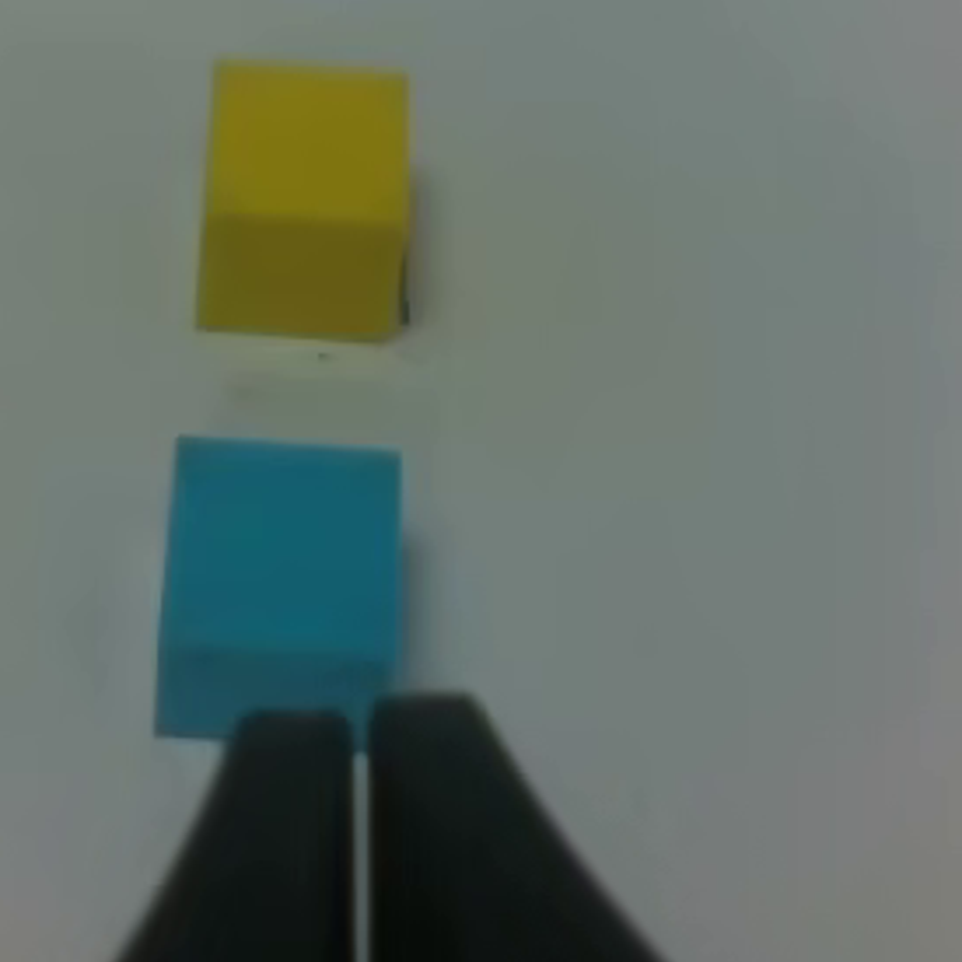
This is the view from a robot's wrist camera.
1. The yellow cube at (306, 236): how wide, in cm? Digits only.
3.9
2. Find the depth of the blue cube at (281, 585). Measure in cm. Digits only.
35.5
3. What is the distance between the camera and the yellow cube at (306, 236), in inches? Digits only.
16.0
